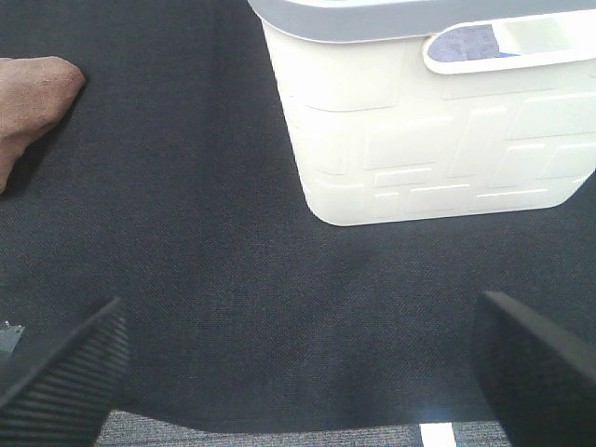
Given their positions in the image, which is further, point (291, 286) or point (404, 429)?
point (291, 286)

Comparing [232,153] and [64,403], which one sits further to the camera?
[232,153]

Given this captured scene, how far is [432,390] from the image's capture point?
12.06 inches

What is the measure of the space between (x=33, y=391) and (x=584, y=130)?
30.3 centimetres

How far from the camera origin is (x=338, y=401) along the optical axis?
0.307 meters

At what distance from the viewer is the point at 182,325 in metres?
0.345

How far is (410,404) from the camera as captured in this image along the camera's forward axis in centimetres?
30.3

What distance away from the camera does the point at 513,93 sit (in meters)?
0.245

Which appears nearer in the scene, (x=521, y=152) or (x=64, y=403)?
(x=64, y=403)

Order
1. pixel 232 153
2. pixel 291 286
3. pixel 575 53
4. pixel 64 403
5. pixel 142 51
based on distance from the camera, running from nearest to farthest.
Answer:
pixel 64 403
pixel 575 53
pixel 291 286
pixel 232 153
pixel 142 51

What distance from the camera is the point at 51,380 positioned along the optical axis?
3.12 inches

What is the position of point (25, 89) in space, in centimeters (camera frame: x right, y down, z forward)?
(-25.9, -11.2, 44.7)

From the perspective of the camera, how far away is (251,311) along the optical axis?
0.347 meters

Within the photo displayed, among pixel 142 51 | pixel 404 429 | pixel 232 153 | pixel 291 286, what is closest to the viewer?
pixel 404 429

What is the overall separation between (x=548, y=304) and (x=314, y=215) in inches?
7.25

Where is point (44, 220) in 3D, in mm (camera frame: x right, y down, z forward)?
(-221, 11, 409)

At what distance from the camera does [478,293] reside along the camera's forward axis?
34.1cm

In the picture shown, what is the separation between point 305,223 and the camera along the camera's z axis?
0.386m

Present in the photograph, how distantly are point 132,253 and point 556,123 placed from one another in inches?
12.49

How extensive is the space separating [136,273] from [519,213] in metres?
0.309

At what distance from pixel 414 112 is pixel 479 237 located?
156mm

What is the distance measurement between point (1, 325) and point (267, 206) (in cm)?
22.2

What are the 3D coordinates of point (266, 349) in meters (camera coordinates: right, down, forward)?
(-0.022, 0.100, 0.330)
